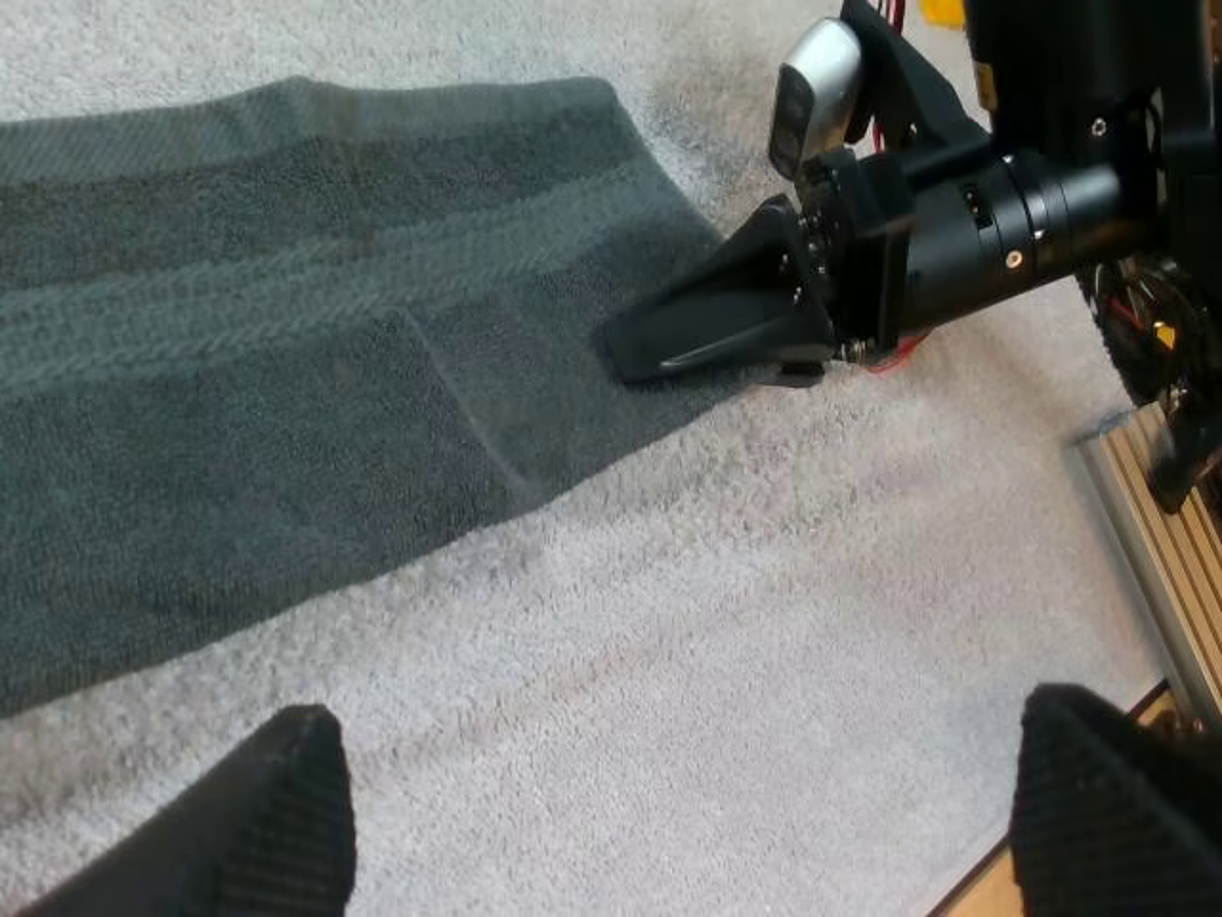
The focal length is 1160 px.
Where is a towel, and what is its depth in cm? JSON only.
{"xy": [289, 440], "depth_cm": 31.7}
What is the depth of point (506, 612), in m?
0.34
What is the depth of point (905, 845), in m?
0.42
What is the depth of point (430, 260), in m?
0.36
